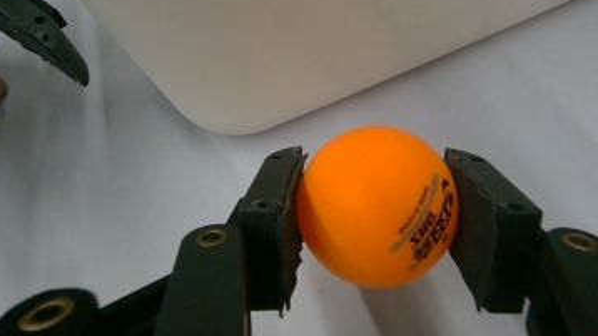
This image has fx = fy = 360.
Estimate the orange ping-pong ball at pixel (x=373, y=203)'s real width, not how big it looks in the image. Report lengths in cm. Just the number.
3.3

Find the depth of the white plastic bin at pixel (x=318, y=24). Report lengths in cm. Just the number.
12.6

